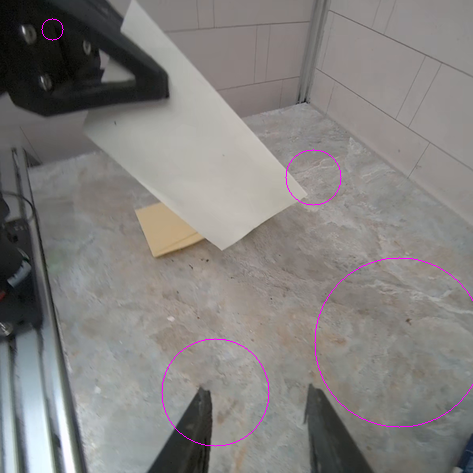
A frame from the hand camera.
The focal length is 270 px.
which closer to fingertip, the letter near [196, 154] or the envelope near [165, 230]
letter
